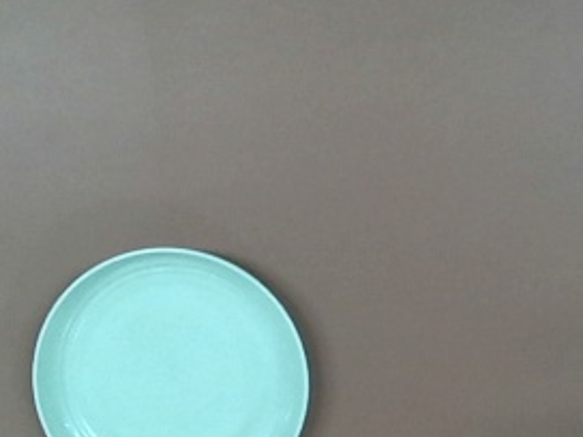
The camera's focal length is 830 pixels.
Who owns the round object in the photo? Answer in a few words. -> The photo can't tell.
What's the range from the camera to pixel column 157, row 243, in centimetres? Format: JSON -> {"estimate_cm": 60.3}
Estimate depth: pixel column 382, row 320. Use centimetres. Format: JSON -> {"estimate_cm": 59.9}
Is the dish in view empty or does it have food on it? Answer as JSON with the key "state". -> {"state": "empty"}
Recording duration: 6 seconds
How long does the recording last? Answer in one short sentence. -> The recording lasts 6 seconds.
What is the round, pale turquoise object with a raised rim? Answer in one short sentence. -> It is a plate.
